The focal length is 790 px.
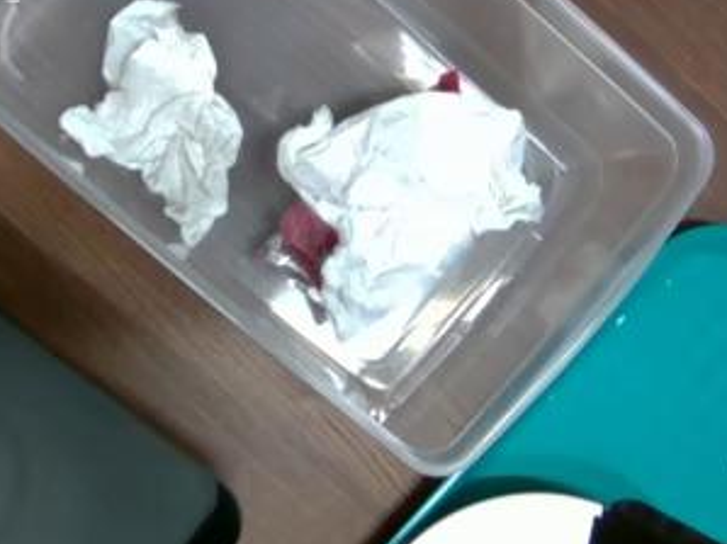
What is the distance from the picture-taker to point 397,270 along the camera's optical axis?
1.240ft

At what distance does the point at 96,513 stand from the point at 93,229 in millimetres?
150

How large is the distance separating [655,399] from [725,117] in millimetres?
159

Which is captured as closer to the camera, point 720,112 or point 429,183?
point 429,183

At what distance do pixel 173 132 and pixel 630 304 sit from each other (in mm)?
262

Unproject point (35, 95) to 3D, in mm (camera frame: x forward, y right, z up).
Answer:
(383, -169, 91)

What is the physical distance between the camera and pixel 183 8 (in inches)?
15.68

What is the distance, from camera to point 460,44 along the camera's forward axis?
0.426 meters

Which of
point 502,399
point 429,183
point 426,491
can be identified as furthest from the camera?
point 426,491

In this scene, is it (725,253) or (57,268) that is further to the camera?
(725,253)

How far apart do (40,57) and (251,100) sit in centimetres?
11.2

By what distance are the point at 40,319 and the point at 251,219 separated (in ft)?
0.403

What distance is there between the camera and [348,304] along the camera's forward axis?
0.371 meters

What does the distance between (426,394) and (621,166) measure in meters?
0.159

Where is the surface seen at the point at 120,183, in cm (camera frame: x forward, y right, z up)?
(38.7, -12.4, 4.5)

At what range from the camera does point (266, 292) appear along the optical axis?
0.414 m

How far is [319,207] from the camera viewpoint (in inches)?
14.24

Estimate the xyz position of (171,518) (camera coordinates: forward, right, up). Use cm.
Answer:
(41.1, -10.3, -13.1)

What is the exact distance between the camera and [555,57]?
392mm

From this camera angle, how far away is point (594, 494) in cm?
46.0

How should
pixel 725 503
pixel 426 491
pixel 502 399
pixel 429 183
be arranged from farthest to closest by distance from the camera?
pixel 725 503 → pixel 426 491 → pixel 429 183 → pixel 502 399

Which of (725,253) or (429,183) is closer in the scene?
(429,183)

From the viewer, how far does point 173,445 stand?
0.410m
